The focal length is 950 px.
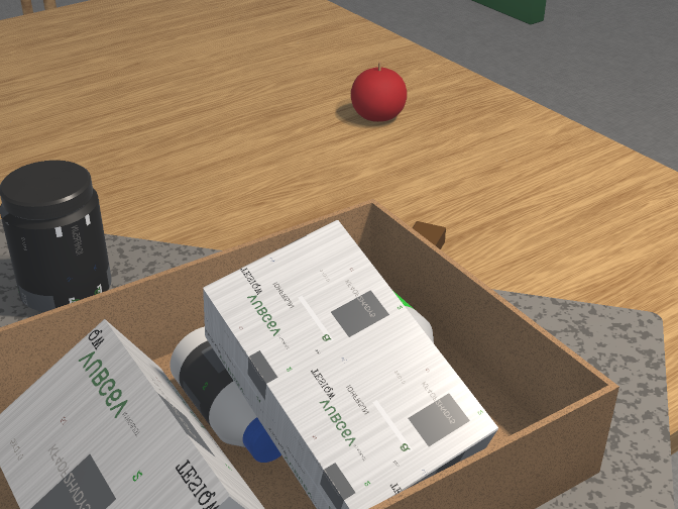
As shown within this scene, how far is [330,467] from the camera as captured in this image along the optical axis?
1.702 feet

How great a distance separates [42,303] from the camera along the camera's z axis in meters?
0.743

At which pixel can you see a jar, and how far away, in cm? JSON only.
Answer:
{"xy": [54, 233], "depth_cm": 70.7}

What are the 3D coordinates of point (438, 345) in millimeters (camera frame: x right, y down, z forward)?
(75, 69, 722)

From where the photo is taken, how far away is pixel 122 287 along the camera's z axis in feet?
2.168

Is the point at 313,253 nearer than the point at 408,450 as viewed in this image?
No

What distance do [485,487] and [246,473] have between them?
6.25 inches

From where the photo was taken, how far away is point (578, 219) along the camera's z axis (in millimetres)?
876

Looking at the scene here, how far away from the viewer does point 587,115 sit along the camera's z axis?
8.541ft

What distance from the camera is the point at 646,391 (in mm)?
687

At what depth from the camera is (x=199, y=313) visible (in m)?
0.710

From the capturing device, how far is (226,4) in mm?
1335

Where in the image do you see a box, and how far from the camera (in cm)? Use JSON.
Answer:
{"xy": [341, 372], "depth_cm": 54.9}

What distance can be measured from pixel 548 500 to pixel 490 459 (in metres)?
0.089

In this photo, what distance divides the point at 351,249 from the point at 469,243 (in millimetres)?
271

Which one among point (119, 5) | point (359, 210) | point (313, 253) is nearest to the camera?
point (313, 253)

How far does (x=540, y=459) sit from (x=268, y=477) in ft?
0.565

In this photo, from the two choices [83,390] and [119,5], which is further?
[119,5]

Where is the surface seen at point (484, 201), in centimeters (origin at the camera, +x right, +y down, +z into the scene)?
(13.8, -5.0, 90.2)
